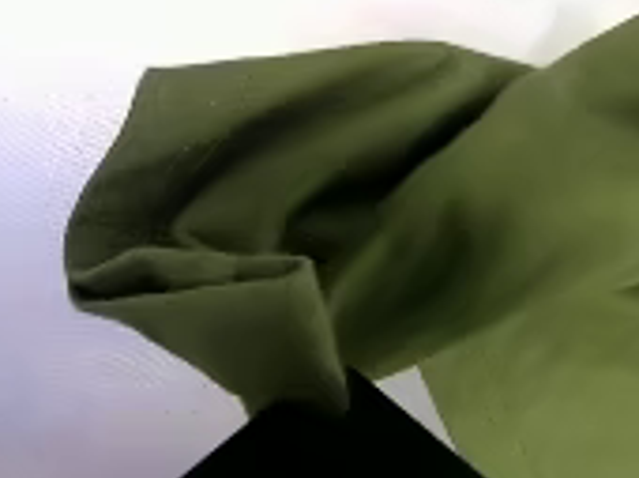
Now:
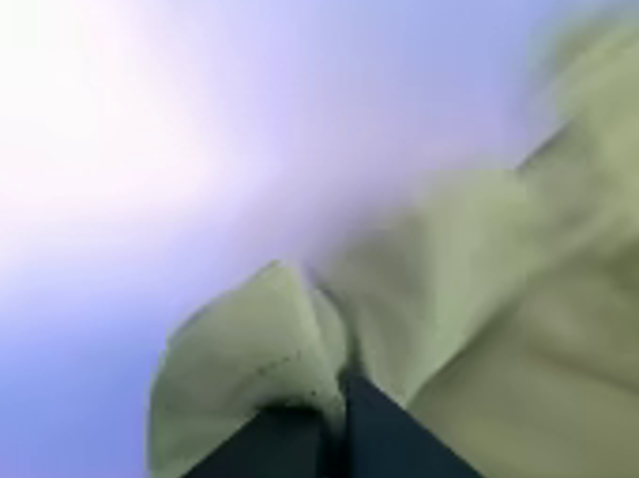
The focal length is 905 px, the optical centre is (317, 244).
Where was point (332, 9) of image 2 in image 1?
out of view
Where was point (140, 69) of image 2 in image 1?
out of view
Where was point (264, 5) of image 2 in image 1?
out of view
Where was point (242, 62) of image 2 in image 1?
out of view
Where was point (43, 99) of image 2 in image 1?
out of view
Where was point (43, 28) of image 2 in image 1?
out of view
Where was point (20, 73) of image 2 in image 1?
out of view
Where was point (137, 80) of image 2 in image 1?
out of view
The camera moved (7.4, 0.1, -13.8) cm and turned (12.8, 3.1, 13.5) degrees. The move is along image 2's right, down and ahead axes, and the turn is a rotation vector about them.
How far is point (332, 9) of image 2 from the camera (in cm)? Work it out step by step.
Match in image 1: out of view, so can't triangulate
Depth ≈ 37.8 cm
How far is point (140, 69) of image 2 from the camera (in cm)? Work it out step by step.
Match in image 1: out of view, so can't triangulate
Depth ≈ 34.3 cm
